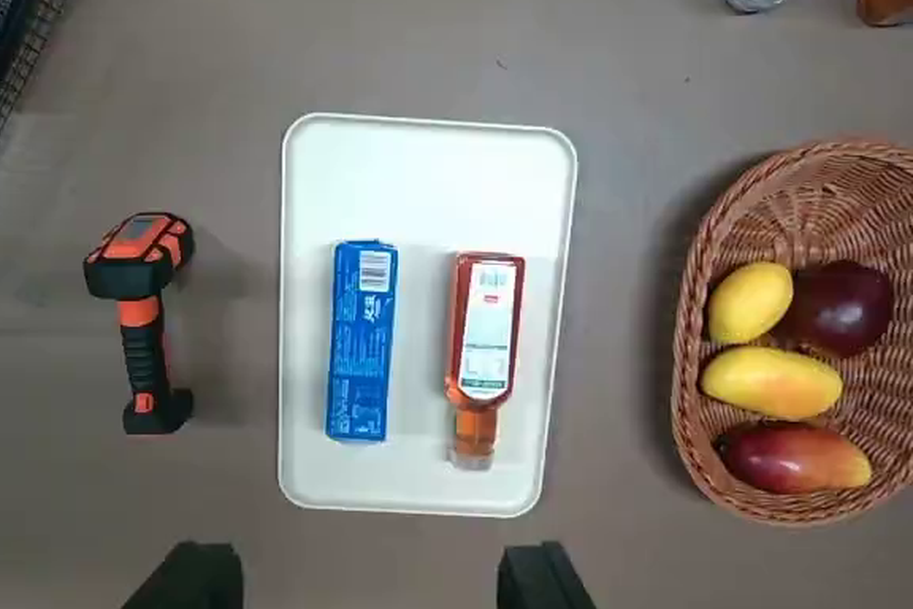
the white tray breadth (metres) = 0.265
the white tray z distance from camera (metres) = 0.559
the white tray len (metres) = 0.378
